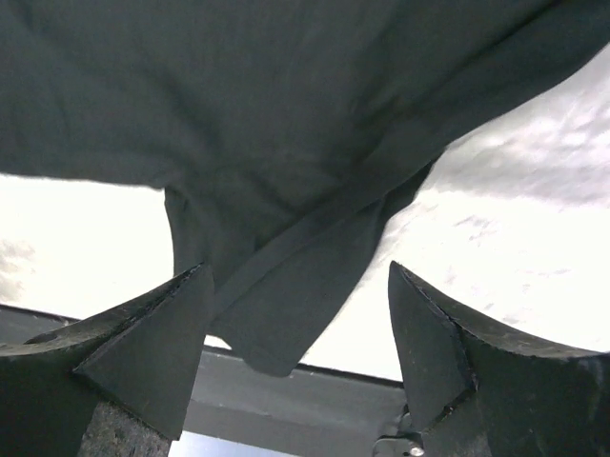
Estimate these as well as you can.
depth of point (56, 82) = 8.9 inches.
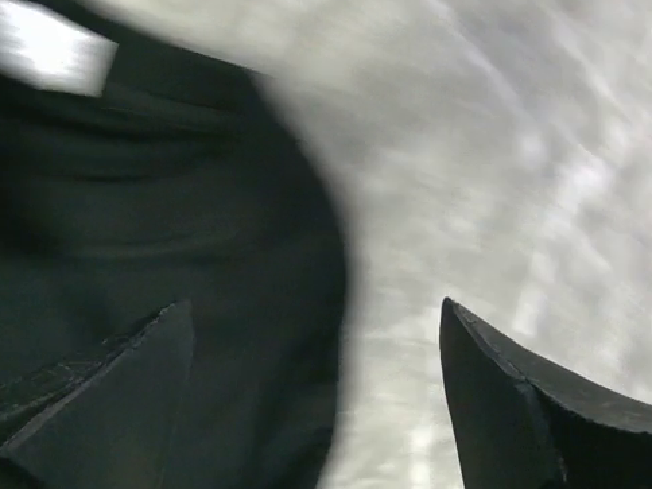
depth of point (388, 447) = 10.2 inches.
